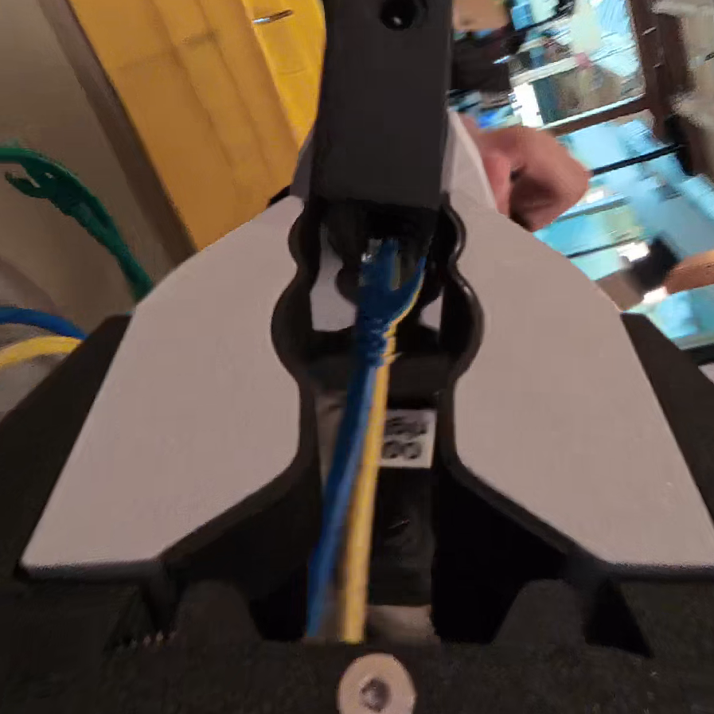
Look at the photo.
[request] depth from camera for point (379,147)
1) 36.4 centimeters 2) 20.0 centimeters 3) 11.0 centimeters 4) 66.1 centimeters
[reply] 3)
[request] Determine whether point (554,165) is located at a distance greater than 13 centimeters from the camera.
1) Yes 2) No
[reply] 1)
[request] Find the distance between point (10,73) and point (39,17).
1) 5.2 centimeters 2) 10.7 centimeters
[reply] 1)
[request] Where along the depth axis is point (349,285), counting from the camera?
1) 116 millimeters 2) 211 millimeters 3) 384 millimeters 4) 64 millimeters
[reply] 2)
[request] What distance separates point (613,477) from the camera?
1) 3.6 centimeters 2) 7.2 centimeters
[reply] 2)
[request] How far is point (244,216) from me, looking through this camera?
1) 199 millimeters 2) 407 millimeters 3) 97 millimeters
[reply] 2)
